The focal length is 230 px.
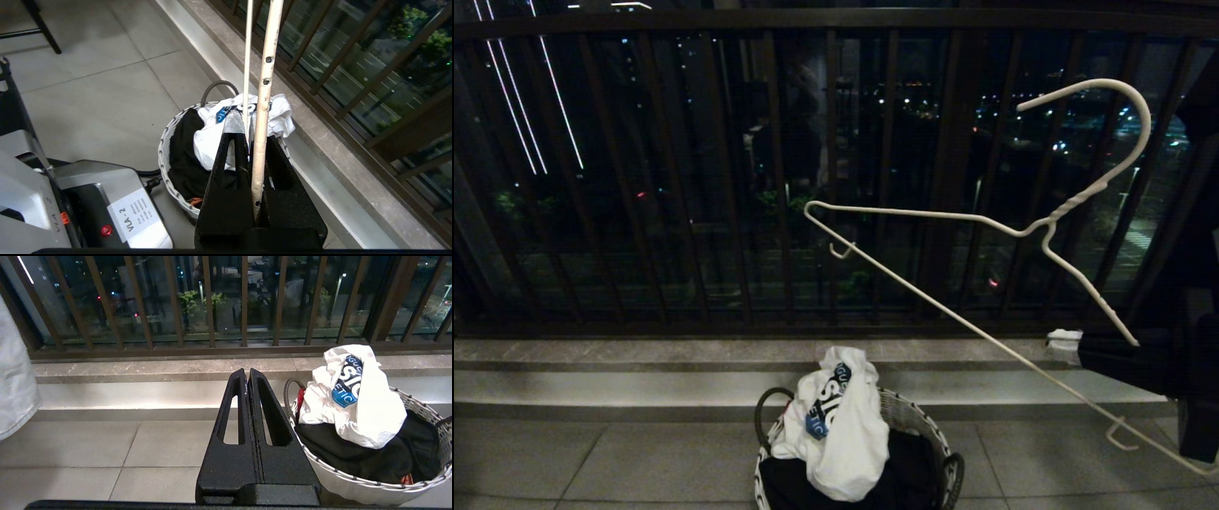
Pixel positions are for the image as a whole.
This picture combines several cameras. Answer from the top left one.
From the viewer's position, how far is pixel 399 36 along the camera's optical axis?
23.11 inches

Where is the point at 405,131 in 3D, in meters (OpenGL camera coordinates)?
(0.509, -0.010, -0.650)

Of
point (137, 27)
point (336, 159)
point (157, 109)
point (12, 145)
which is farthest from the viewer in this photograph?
point (137, 27)

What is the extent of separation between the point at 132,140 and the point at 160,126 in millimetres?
132

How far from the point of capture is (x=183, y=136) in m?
0.66

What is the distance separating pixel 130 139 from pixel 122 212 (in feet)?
1.46

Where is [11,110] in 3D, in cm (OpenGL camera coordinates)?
(-55.8, 4.3, -58.9)

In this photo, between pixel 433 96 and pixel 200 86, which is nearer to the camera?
pixel 433 96

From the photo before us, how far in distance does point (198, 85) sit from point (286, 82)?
0.48 m

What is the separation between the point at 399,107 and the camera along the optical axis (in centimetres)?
67.1

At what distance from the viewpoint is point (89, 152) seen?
0.91 metres

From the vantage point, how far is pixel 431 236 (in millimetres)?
668

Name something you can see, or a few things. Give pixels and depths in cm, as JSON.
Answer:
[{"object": "garment", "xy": [211, 141], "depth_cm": 57.5}]

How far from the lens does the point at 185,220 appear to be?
83.5 cm

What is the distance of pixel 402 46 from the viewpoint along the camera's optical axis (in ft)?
1.94

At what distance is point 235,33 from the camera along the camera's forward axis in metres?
1.04

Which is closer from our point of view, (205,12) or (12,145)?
(12,145)

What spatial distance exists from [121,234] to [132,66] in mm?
892
